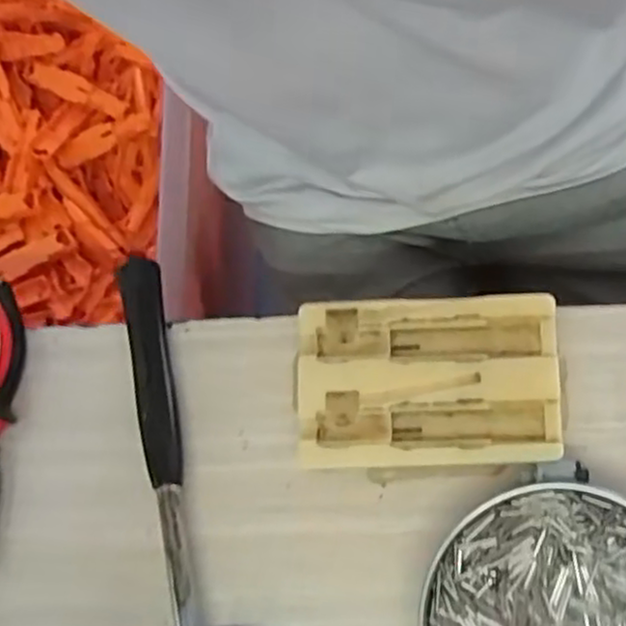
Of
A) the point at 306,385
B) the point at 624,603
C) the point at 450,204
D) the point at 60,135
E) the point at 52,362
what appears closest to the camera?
the point at 624,603

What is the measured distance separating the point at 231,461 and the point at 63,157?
1.461ft

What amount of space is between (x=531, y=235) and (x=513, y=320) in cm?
16.5

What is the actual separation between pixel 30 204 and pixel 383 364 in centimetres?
45.8

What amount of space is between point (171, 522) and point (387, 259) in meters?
0.24

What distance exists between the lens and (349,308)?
1.304 feet

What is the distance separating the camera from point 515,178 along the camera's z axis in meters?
0.50

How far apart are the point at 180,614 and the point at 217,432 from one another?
0.323 ft

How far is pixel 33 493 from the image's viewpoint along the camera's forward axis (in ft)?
1.41

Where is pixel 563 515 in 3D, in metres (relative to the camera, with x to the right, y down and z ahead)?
(0.126, 0.102, 0.340)

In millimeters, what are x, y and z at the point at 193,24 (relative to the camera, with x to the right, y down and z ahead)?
(-46, -116, 332)

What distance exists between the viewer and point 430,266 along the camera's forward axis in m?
0.53

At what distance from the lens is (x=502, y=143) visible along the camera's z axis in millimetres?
474

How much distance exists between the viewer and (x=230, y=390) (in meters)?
0.42

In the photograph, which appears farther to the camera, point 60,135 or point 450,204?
point 60,135

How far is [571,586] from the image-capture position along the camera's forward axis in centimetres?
32.5

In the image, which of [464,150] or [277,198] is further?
[277,198]

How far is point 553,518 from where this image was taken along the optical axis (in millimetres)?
341

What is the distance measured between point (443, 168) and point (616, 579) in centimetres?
27.5

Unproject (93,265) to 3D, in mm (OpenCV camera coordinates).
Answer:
(-191, -37, 707)

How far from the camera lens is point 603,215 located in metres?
0.51

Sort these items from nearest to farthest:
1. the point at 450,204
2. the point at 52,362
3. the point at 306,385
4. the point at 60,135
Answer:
the point at 306,385, the point at 52,362, the point at 450,204, the point at 60,135

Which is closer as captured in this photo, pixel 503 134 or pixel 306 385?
pixel 306 385
